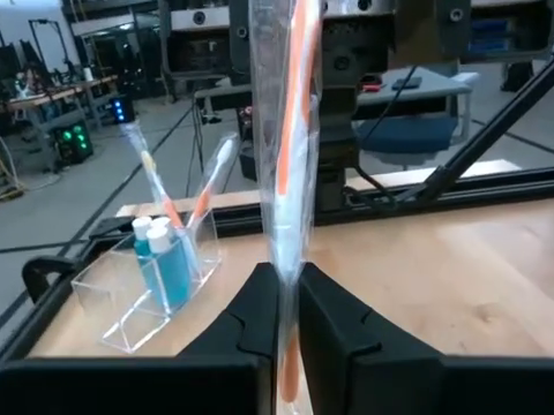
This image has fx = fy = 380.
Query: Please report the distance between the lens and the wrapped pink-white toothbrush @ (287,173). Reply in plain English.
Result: Roughly 0.11 meters from the viewpoint.
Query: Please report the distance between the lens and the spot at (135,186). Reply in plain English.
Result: Roughly 3.27 meters from the viewpoint.
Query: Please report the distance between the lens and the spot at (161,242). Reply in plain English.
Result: Roughly 0.39 meters from the viewpoint.
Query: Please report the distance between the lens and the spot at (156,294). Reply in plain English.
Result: Roughly 0.40 meters from the viewpoint.
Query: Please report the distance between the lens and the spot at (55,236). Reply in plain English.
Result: Roughly 2.52 meters from the viewpoint.
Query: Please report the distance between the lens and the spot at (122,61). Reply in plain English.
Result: Roughly 4.88 meters from the viewpoint.
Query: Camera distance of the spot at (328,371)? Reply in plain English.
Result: The depth is 0.07 meters.
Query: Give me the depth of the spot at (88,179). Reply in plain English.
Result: 3.66 meters or so.
